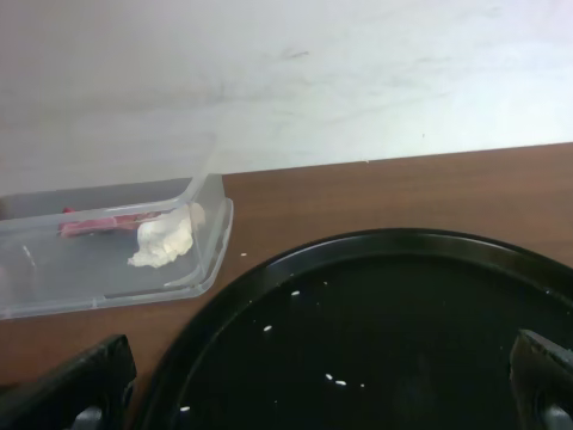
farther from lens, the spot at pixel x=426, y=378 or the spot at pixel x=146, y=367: the spot at pixel x=146, y=367
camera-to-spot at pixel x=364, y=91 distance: 22 inches
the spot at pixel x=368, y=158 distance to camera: 24 inches
